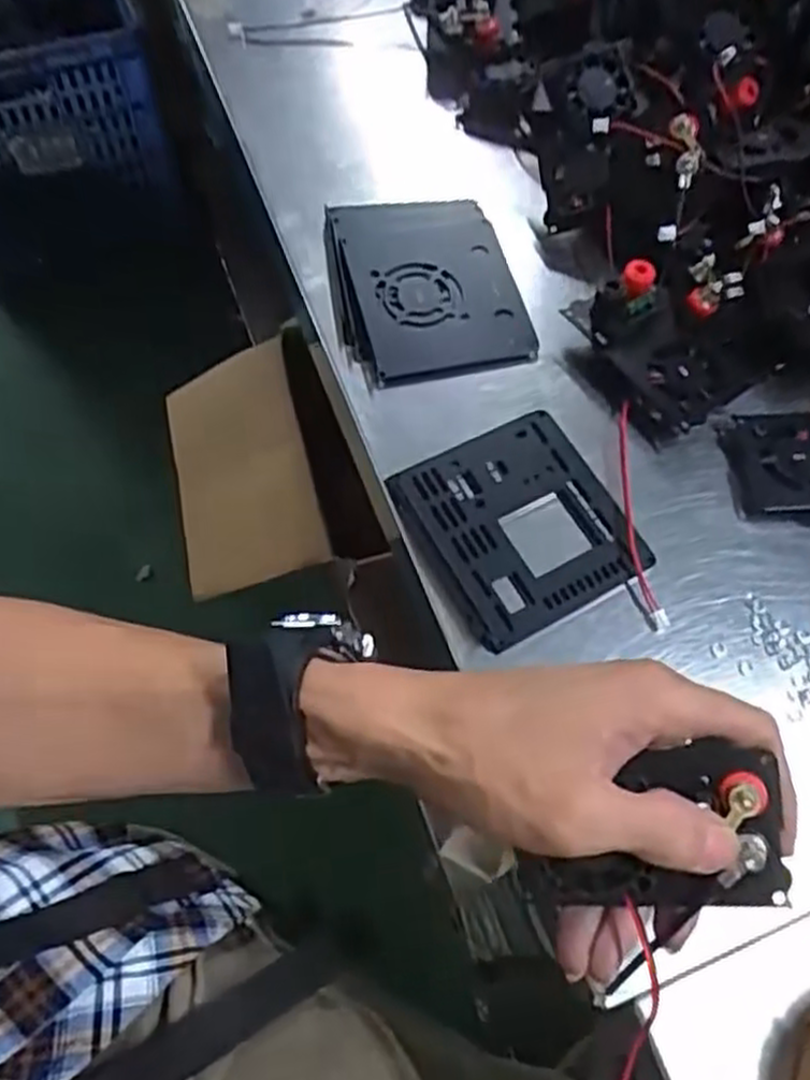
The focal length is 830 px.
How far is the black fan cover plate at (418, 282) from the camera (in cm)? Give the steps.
Edge pixels: (331, 301), (524, 302)
True size ≈ 10.5 cm
Size in the image = √((524 - 331)² + (302 - 301)²) = 193 px
Depth = focal length × true size / size in the image = 830 × 10.5 / 193 = 45.2 cm
